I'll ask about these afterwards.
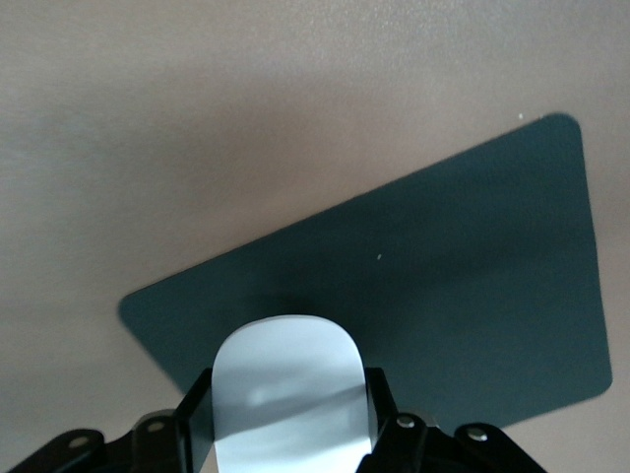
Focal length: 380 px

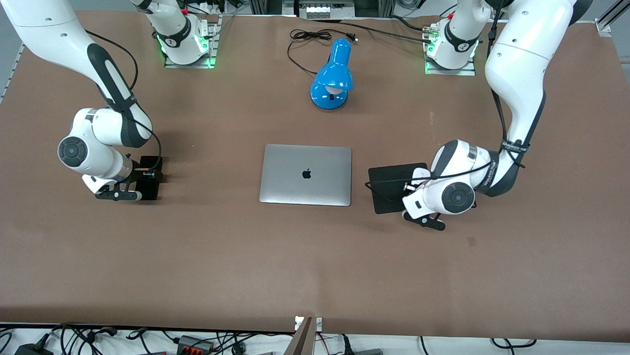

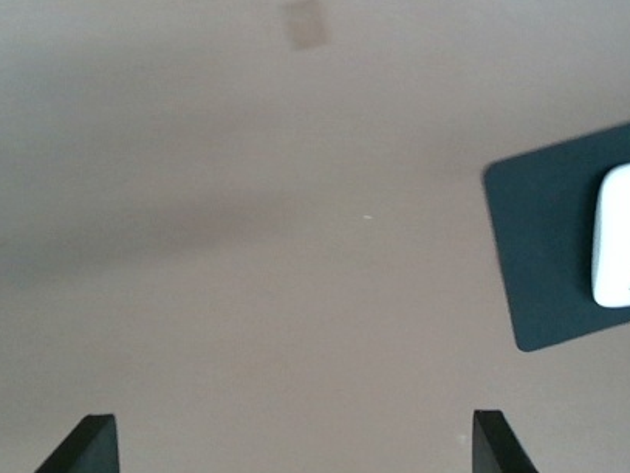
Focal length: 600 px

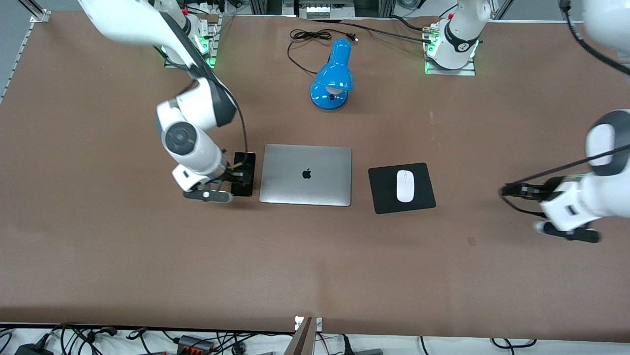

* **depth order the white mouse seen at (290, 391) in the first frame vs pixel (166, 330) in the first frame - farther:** Pixel (166, 330) in the first frame
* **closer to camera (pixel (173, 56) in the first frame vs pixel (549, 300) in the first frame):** Pixel (173, 56) in the first frame
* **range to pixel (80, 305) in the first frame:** 17 centimeters
